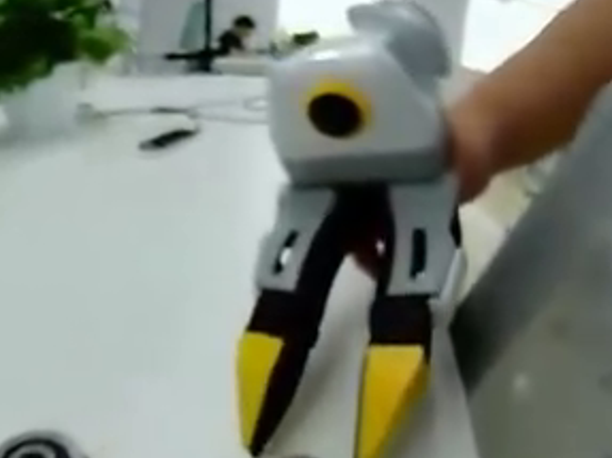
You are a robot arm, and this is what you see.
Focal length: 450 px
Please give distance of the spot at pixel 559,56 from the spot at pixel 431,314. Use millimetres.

Straight line: 214 millimeters.

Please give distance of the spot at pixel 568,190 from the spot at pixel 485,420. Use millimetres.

Straight line: 140 millimeters.

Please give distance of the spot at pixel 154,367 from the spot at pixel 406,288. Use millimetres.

Straight line: 127 millimeters.

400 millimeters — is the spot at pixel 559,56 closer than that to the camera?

yep

